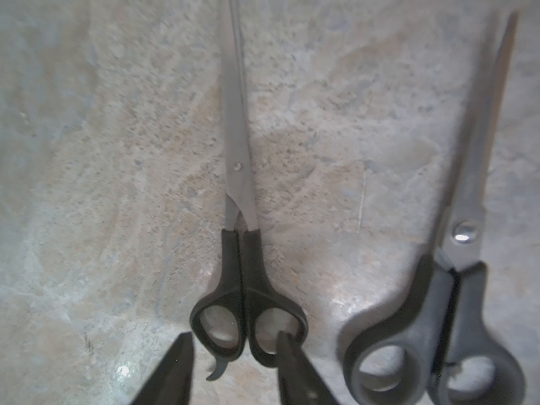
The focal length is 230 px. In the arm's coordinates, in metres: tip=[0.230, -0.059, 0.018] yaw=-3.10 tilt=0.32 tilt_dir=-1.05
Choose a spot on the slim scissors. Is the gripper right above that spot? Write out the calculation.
Slim scissors: pixel (241, 266)
Going straight down, the gripper lands at: (239, 329)
Offset right in the picture ≈ 0.000 m
Offset up in the picture ≈ 0.027 m
Picture right, in the arm's axes = (cos(yaw), sin(yaw)) = (cos(-3.10), sin(-3.10)) = (-0.999, -0.042)
Picture up, in the arm's axes = (-sin(yaw), cos(yaw)) = (0.042, -0.999)
Move = offset right × picture right + offset up × picture up = 0.000 × (-0.999, -0.042) + 0.027 × (0.042, -0.999) = (0.001, -0.027) m
New position = tip + move = (0.230, -0.059) + (0.001, -0.027) = (0.231, -0.086) m
Length of the move = √(0.001² + (-0.027)²) = 0.027 m
Lined up (within 0.02 m)? 0.027 ≥ 0.02, so no
